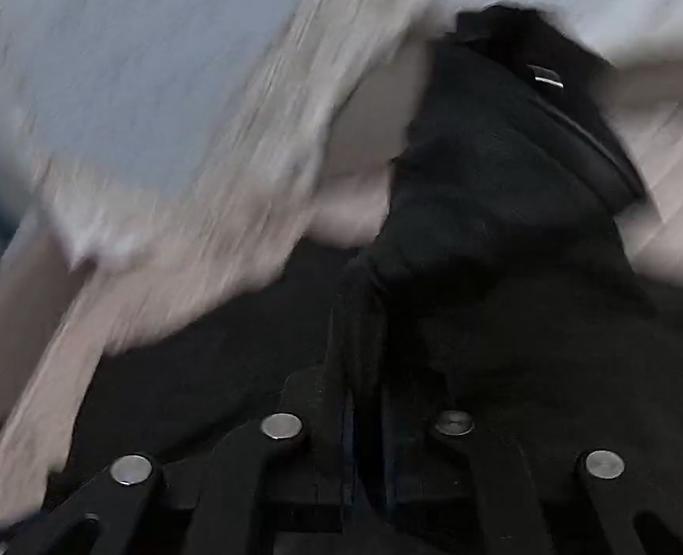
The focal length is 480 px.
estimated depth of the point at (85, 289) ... 30 inches
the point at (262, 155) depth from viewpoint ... 20 inches
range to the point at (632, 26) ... 11 inches
